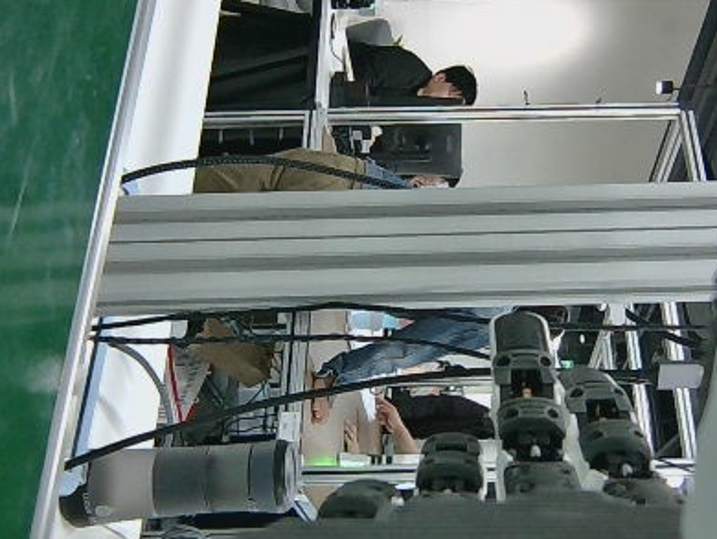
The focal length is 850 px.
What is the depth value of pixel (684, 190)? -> ~46.8 centimetres.
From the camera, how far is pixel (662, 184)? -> ~46.7 centimetres.
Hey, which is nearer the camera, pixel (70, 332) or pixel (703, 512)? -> Pixel (703, 512).
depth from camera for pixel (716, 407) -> ~6.5 centimetres.
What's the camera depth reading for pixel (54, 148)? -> ~27.8 centimetres.
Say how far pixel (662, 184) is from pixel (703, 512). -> ~43.1 centimetres.
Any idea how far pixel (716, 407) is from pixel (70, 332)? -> ~25.4 centimetres.
